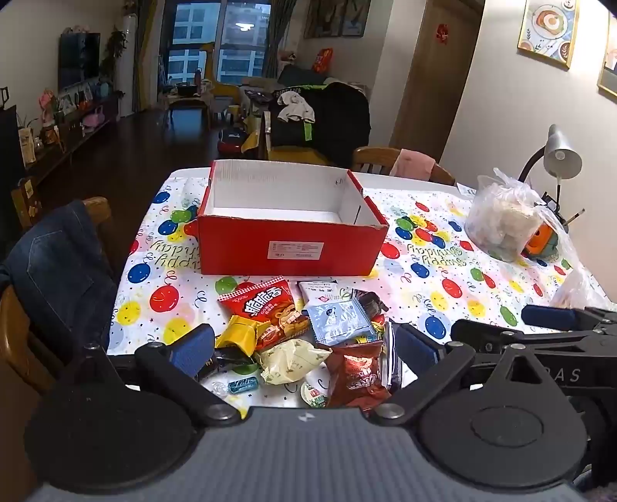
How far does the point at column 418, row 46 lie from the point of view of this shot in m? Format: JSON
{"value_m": 1.83}

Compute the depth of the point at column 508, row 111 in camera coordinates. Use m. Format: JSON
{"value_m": 0.95}

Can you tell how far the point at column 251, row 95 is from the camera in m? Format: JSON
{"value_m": 2.52}

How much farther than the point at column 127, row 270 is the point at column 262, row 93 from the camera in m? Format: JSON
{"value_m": 2.23}

